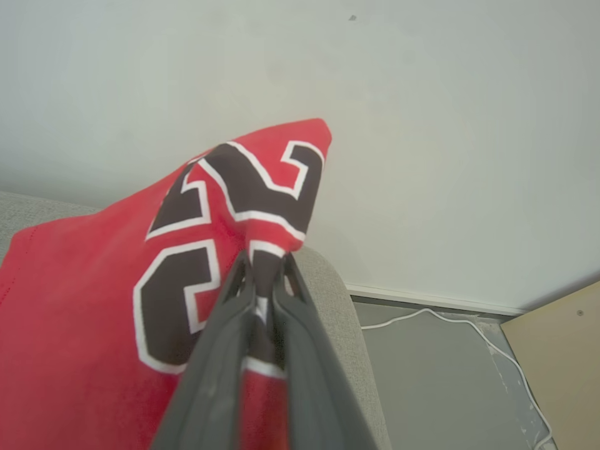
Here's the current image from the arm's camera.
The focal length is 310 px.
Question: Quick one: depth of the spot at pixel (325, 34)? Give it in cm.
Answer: 30.3cm

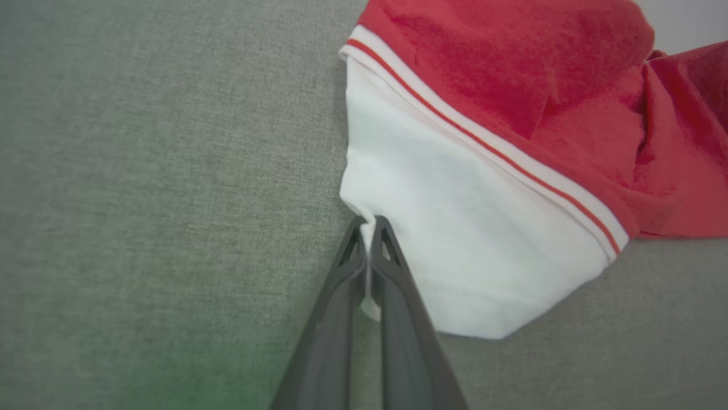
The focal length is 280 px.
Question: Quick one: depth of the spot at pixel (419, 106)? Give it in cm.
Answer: 12.3cm

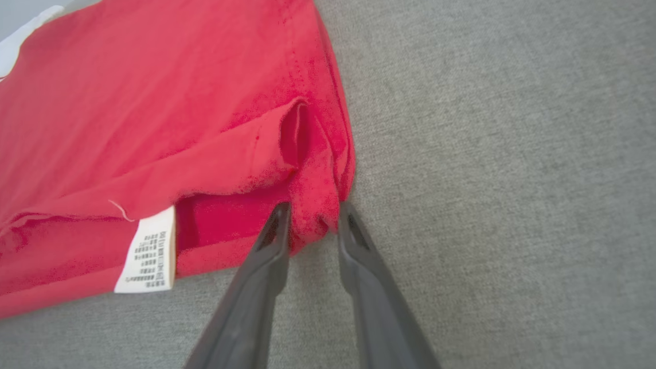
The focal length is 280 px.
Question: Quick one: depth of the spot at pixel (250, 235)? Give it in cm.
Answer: 11.7cm

